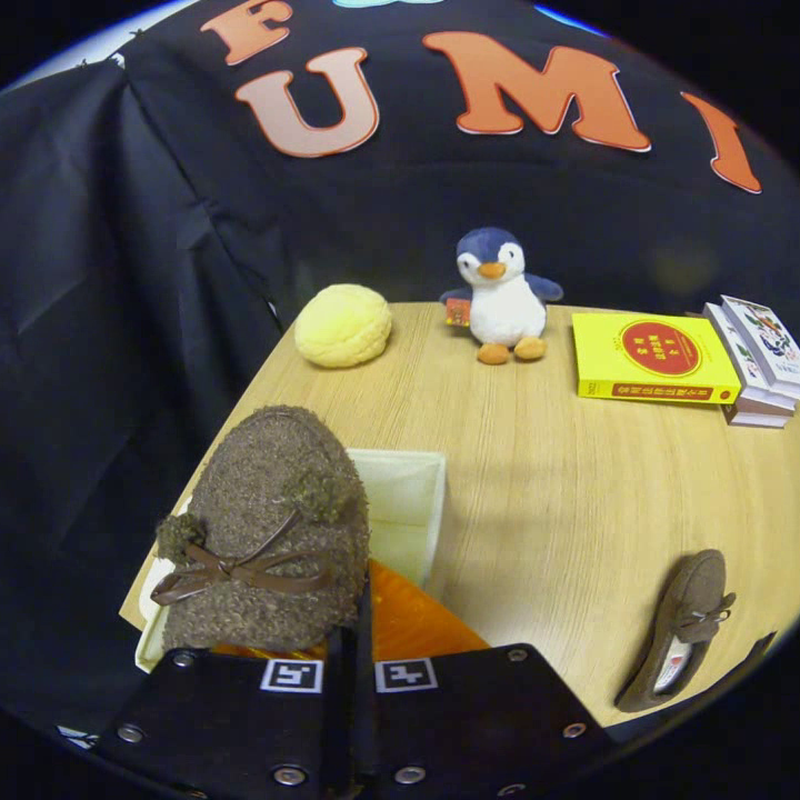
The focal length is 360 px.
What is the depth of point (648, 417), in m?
0.366
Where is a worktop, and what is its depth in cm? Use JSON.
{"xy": [570, 512], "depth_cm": 33.4}
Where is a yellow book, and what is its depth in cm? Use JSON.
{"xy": [655, 359], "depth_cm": 36.7}
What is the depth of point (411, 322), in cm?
64.1
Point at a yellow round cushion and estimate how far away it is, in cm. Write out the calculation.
Pixel: (342, 325)
Edge pixels: (291, 326), (391, 326)
Span in pixels = 391 - 291 = 100 px
Real span ~ 15.9 cm
Distance = focal length * real span / span in pixels = 360 * 15.9 / 100 = 57.2 cm
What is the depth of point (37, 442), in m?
0.532
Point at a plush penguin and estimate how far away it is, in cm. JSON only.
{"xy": [500, 296], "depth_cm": 46.4}
